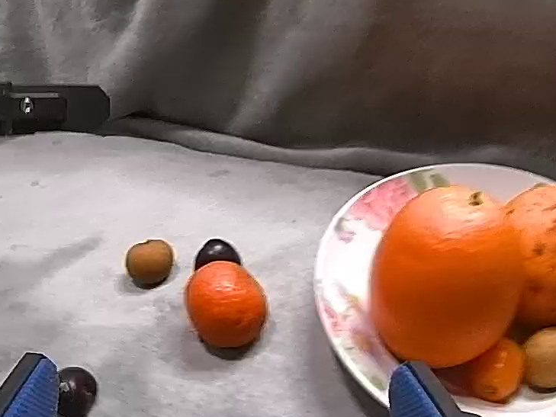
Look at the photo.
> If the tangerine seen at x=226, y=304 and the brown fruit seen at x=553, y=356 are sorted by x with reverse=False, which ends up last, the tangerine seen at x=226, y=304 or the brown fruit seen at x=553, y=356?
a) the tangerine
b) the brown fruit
b
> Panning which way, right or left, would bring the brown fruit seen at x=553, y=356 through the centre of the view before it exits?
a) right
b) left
a
